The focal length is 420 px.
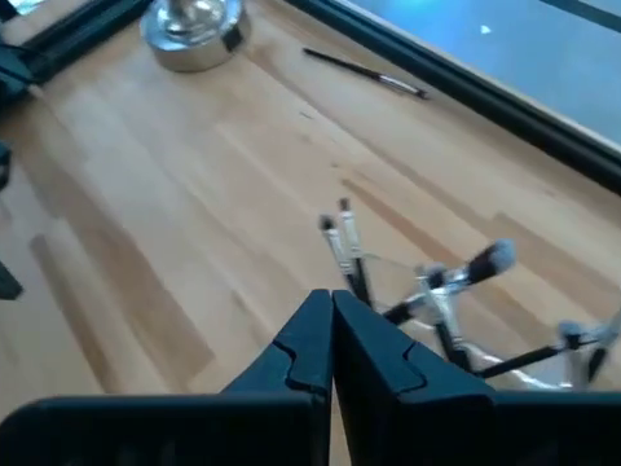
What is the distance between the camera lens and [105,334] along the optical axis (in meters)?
0.352

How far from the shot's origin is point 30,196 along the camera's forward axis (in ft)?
1.450

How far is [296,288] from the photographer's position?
34.3 centimetres

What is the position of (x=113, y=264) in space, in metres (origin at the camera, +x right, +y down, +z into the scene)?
(-0.184, 0.029, 0.383)

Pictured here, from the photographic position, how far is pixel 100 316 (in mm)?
360

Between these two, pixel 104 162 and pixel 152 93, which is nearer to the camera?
pixel 104 162

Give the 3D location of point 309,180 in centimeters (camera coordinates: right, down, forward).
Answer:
(-0.1, -4.9, 39.0)

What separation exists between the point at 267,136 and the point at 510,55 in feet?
4.852

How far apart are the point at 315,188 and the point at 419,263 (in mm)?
116

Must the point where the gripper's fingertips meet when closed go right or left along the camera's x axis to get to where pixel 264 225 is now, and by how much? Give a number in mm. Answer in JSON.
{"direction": "left", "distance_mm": 48}

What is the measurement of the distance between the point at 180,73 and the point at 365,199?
0.287 metres

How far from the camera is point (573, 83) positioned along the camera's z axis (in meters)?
1.446

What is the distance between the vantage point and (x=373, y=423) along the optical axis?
7.0cm

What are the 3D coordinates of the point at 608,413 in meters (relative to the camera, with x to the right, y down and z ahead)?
(0.025, 0.015, 0.036)

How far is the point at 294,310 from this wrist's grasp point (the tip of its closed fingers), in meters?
0.230

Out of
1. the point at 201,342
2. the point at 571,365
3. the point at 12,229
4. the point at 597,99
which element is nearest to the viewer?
the point at 571,365

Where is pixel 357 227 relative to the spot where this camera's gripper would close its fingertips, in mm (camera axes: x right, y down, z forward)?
(33, -24, 250)

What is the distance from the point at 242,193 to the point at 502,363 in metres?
0.256

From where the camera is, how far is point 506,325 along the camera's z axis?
30.2 cm

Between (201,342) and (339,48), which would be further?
(339,48)

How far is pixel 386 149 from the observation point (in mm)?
392

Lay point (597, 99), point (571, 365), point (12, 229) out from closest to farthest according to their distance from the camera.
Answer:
point (571, 365) < point (12, 229) < point (597, 99)

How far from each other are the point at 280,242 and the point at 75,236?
8.30 inches

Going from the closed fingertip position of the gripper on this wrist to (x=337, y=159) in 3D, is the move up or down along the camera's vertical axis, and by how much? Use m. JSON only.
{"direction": "up", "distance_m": 0.087}

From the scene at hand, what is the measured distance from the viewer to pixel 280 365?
6.6cm

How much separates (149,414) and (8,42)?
71.2 cm

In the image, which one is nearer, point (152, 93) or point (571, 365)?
point (571, 365)
